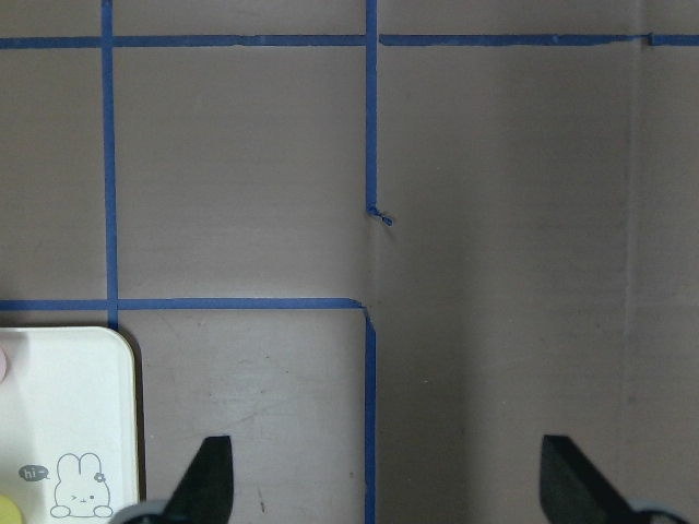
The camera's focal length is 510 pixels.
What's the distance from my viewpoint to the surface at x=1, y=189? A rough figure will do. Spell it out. Forty-seven centimetres.
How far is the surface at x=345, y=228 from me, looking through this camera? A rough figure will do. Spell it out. Forty-seven centimetres.
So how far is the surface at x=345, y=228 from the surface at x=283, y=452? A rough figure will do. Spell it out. Twenty-two centimetres.
